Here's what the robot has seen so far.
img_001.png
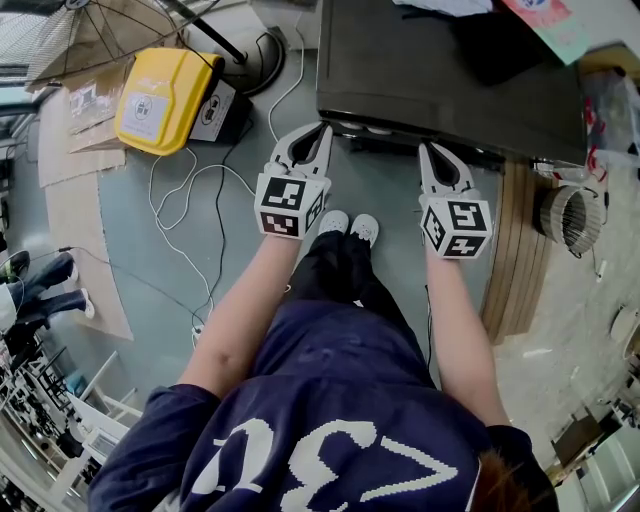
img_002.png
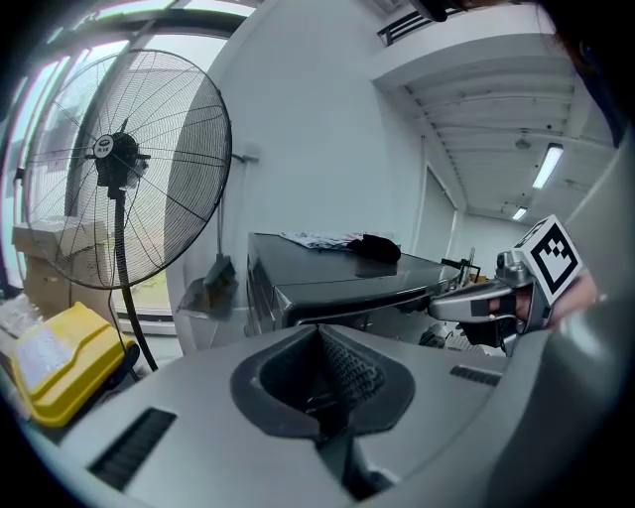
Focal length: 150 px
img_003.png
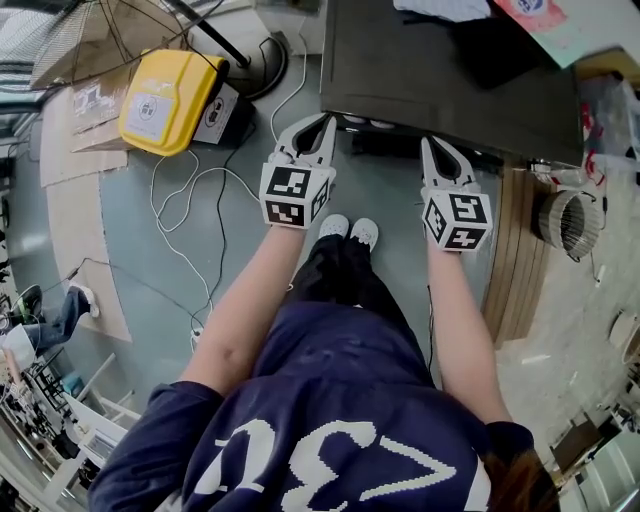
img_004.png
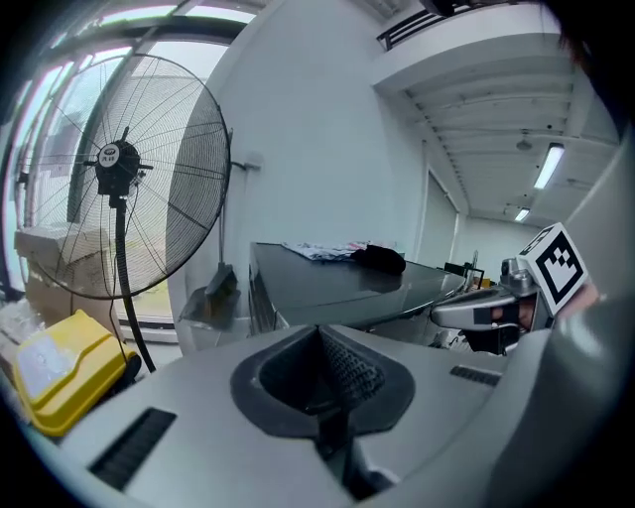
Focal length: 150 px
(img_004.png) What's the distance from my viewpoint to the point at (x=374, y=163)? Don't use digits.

One thousand one hundred seventy-six millimetres.

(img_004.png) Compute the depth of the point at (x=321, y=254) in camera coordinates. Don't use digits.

Three hundred eighty-one millimetres.

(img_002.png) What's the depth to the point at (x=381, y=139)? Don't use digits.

One thousand one hundred eighty millimetres.

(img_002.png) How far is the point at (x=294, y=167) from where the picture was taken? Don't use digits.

Eight hundred twenty millimetres.

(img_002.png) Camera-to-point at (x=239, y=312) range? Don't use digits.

Six hundred five millimetres.

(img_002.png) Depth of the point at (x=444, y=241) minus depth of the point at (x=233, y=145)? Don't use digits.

Two thousand eight hundred thirteen millimetres.

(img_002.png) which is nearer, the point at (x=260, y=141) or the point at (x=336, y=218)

The point at (x=260, y=141).

